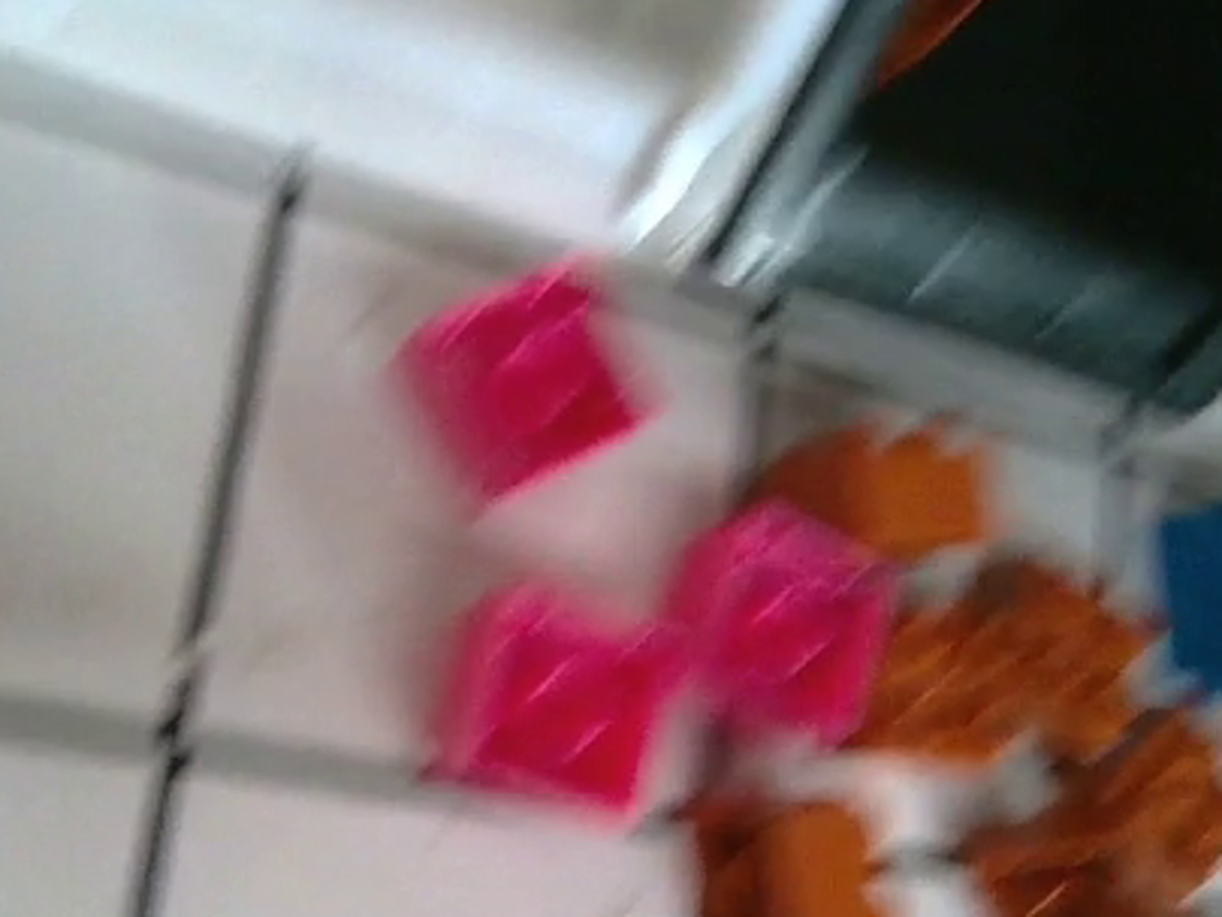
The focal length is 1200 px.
the pink brick @ (782, 604) grasp width	3.8 cm
the pink brick @ (782, 604) camera depth	21.4 cm
